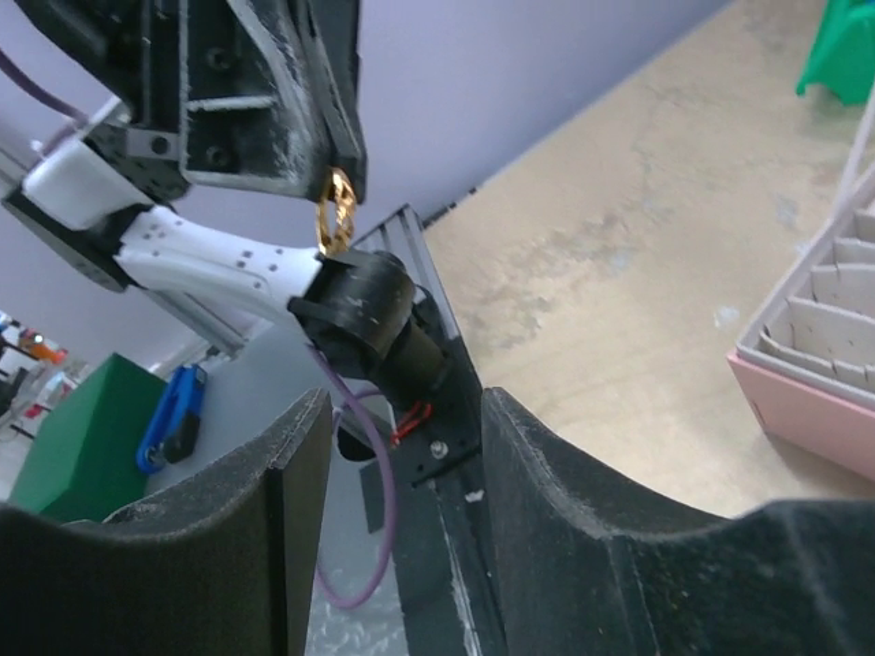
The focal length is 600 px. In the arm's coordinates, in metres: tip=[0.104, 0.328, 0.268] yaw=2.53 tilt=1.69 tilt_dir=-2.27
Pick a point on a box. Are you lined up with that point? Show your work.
Box: at (853, 358)
Where the gripper would land if lowered straight down: below the picture
Error right in the picture ≈ 0.121 m
Error up in the picture ≈ 0.102 m
Picture right, in the arm's axes = (cos(yaw), sin(yaw)) = (cos(2.53), sin(2.53)) = (-0.819, 0.574)
Picture up, in the arm's axes = (-sin(yaw), cos(yaw)) = (-0.574, -0.819)
Move = error right × picture right + error up × picture up = 0.121 × (-0.819, 0.574) + 0.102 × (-0.574, -0.819) = (-0.158, -0.014) m
Goal = tip + move = (0.104, 0.328) + (-0.158, -0.014) = (-0.054, 0.314) m
Length of the move = √((-0.158)² + (-0.014)²) = 0.159 m
Lined up (within 0.02 m)? 0.159 ≥ 0.02, so no
